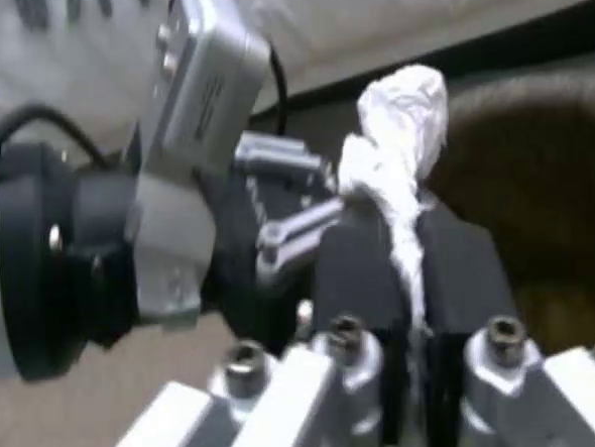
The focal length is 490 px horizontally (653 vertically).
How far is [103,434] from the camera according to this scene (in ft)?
2.456

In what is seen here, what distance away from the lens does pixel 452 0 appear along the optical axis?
2.653ft

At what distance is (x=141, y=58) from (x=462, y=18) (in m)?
0.525

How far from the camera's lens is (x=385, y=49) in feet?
2.764

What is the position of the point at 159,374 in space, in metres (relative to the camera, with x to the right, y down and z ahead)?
(-0.210, 0.173, 0.800)

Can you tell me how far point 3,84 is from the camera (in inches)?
28.35

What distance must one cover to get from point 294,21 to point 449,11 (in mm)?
267

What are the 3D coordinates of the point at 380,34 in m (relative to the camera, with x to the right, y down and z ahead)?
(0.141, -0.241, 0.821)

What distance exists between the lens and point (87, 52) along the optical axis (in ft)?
2.352

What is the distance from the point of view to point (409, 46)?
0.849 meters

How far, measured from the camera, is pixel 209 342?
83.2 centimetres

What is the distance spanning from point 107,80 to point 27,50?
98 millimetres

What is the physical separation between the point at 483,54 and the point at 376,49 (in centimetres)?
22.0

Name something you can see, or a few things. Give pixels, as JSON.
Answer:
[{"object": "wad", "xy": [398, 149]}]

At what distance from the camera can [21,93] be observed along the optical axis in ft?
2.378
